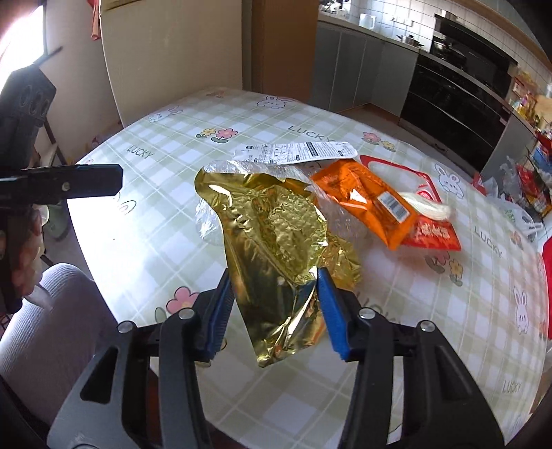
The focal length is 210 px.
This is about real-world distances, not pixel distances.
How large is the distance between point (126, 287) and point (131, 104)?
577 mm

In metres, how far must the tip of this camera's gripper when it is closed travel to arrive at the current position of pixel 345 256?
0.054

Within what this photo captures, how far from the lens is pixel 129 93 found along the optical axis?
0.431 metres

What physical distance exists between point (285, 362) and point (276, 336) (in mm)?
75

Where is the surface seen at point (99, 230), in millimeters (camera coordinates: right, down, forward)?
(-256, 13, 229)

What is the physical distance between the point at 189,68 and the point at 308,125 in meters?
0.461

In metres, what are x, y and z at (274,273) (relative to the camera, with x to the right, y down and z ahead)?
(-0.001, 0.029, 0.114)

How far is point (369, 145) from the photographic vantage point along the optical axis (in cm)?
37.7

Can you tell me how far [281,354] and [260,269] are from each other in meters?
0.053

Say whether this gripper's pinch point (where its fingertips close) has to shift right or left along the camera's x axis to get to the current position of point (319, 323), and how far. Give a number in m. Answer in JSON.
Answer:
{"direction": "right", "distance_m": 0.025}

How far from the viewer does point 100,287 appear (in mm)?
180

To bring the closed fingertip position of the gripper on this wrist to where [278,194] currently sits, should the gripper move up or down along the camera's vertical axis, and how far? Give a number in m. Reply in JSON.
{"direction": "up", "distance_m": 0.055}

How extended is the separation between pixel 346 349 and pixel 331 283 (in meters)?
0.043

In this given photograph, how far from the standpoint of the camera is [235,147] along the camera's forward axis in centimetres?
34.4

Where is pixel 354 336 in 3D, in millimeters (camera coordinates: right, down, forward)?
(29, 43, 67)

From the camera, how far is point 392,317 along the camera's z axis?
180mm

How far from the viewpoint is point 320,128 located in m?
0.403

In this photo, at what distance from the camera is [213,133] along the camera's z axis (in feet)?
1.232

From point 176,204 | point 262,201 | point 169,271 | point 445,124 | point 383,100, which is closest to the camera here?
point 262,201

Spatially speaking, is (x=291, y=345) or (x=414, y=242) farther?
(x=414, y=242)

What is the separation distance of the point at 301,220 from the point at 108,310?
227mm

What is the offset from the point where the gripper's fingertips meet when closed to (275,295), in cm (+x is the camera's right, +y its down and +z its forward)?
(-0.2, 0.4, -1.7)

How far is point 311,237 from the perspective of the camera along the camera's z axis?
13.7 cm

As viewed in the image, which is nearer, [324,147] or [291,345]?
[291,345]

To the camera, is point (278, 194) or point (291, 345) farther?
point (278, 194)

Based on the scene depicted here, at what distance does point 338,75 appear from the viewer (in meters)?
1.100

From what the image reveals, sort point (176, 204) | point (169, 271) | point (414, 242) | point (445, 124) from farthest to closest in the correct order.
point (445, 124) > point (176, 204) > point (169, 271) > point (414, 242)
